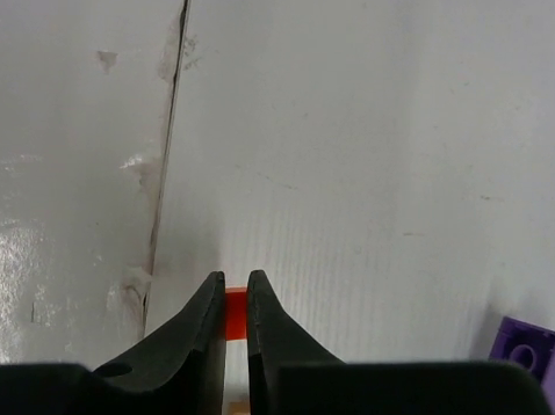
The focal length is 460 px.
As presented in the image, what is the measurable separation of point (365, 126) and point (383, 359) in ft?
0.329

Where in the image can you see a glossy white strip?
(9,173)

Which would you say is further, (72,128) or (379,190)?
(379,190)

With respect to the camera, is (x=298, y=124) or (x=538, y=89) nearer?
(x=298, y=124)

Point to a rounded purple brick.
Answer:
(530,361)

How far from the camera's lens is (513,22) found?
8.44 inches

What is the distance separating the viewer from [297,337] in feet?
0.294

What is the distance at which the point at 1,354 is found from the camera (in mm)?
156

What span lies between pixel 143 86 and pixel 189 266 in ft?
0.230

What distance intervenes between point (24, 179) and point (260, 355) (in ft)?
0.402

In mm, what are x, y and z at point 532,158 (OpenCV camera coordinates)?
(118, -23, 218)

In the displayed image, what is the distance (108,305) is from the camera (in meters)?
0.166

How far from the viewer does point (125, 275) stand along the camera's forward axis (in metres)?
0.169

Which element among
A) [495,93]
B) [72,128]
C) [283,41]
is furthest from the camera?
[495,93]

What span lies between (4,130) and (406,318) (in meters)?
0.176

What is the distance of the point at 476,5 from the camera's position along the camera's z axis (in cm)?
20.9

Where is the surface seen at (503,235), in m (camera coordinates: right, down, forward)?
(0.103, 0.013, 0.214)

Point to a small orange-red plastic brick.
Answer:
[236,314]

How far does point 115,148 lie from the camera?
167 mm

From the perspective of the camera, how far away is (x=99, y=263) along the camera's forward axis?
6.52 inches
